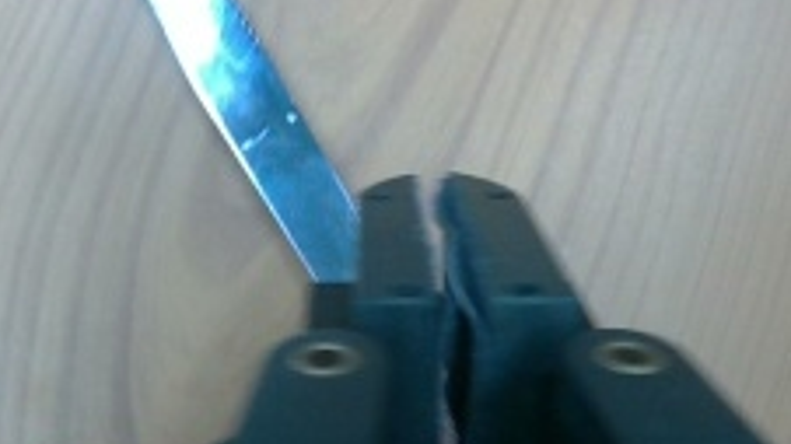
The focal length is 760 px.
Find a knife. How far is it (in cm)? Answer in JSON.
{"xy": [222, 68], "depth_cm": 15.2}
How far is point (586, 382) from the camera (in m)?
0.07
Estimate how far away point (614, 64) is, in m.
0.16
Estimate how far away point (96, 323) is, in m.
0.15
